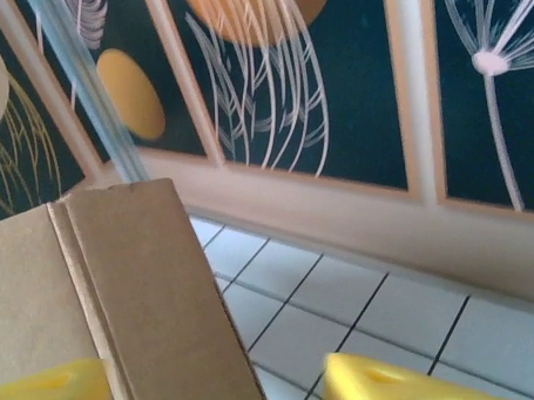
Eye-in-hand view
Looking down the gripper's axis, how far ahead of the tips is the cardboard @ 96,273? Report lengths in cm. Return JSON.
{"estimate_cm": 6.8}

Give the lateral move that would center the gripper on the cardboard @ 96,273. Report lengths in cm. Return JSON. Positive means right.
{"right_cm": -4.1}

